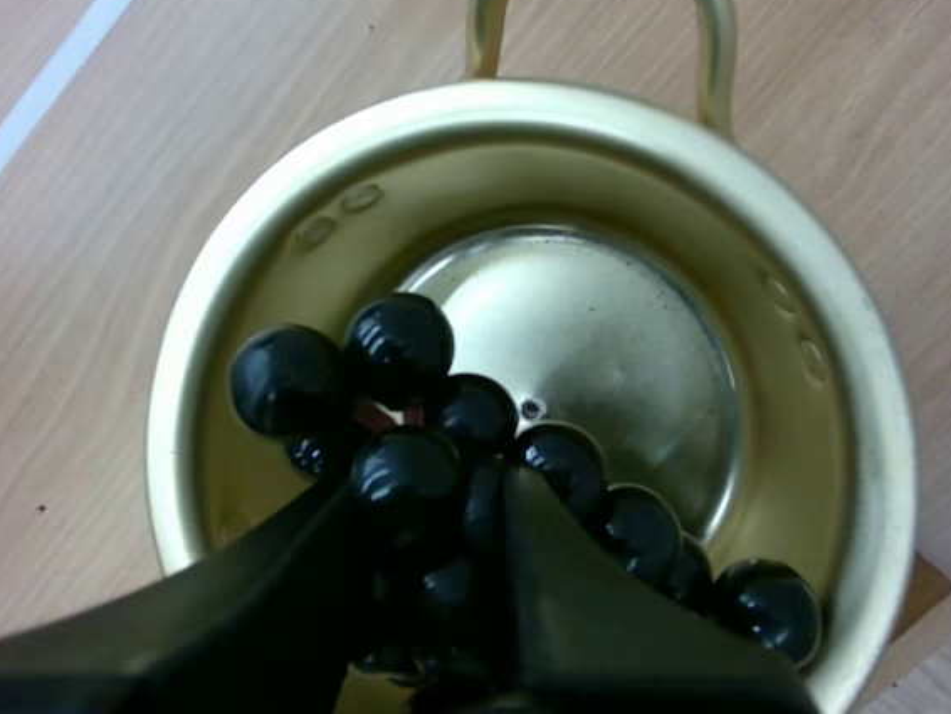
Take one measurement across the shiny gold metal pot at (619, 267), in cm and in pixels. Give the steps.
Real span ~ 13.7 cm
Opposite edges: (234, 208), (891, 348)
Apparent span = sqrt((891 - 234)**2 + (348 - 208)**2) = 672 px
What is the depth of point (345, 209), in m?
0.156
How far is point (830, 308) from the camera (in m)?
0.119
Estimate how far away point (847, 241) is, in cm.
18.8
